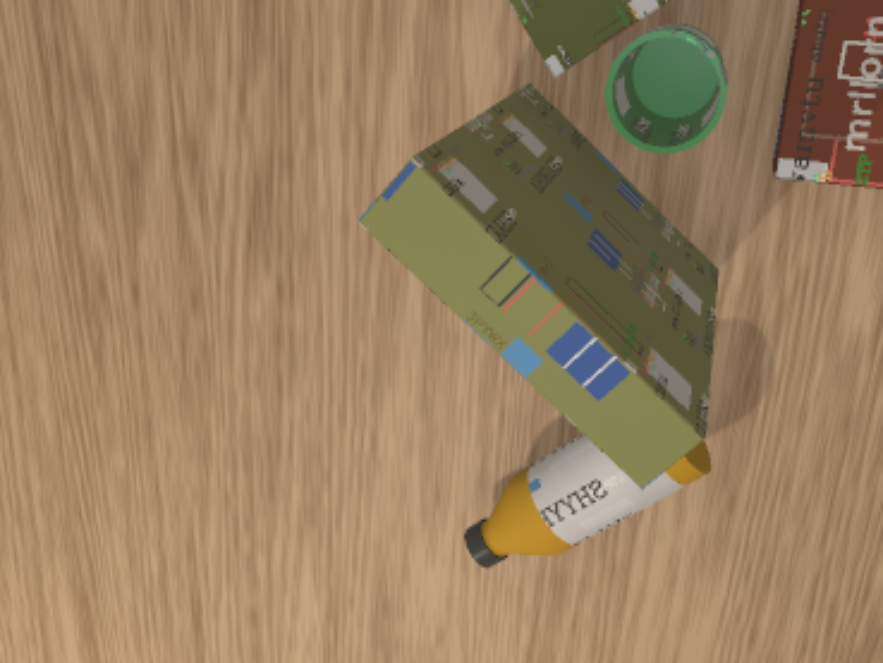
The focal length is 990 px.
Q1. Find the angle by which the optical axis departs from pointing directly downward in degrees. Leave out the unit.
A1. 26

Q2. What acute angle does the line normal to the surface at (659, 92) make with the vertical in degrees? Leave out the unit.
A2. 0

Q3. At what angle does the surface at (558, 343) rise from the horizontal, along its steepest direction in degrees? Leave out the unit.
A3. 0

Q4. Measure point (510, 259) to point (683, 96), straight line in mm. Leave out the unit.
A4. 225

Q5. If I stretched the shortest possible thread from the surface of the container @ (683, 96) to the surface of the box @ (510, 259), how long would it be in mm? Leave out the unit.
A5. 31

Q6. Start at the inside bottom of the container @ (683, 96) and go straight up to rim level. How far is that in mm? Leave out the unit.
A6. 75

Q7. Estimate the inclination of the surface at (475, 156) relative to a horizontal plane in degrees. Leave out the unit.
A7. 90

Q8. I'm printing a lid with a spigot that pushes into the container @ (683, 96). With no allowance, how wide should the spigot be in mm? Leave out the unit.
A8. 51

